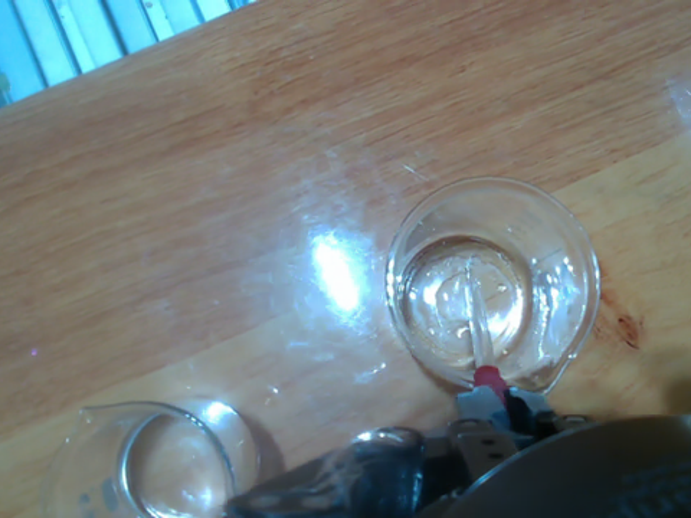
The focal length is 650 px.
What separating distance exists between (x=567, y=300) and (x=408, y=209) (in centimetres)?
9.5

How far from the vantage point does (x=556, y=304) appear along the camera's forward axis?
327 millimetres

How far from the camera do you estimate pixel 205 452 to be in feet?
1.086

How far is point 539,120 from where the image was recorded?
1.150 feet

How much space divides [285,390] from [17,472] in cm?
13.9

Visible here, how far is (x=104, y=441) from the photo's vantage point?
1.071 ft

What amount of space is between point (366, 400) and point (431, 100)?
16.5cm

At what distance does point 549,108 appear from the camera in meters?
0.351

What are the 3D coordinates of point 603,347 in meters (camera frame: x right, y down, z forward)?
(0.135, 0.046, 0.333)

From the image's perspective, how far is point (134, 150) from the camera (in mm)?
360

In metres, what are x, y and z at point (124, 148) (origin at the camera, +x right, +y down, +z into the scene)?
(-0.118, -0.059, 0.360)

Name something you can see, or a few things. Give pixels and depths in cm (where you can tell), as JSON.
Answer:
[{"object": "low clear glass dish", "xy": [412, 246]}, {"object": "shallow colourless liquid", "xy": [523, 308], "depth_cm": 33.4}, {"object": "dropper", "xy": [472, 320], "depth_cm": 33.3}]

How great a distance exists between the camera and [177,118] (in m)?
0.361

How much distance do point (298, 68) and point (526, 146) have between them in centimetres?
13.1

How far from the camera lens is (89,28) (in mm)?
374

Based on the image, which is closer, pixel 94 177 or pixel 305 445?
pixel 305 445

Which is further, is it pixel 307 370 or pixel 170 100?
pixel 170 100
